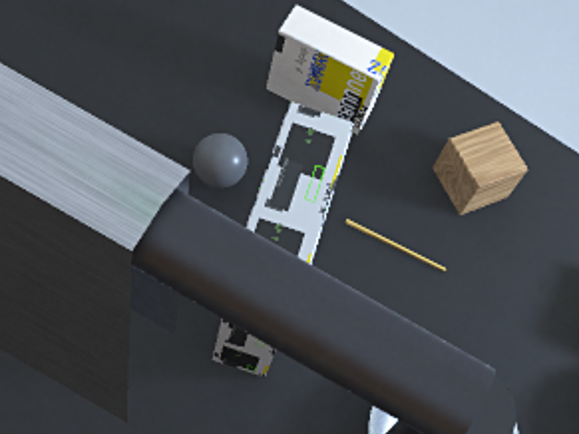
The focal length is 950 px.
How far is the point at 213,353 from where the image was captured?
0.64 m

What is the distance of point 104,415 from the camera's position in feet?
2.03

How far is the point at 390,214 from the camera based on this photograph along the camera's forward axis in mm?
722

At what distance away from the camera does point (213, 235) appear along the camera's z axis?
27.1cm

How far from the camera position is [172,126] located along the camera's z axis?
72.9cm

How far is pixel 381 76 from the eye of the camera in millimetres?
689

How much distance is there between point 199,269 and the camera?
0.881 feet

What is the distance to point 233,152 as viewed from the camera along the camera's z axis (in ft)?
2.24
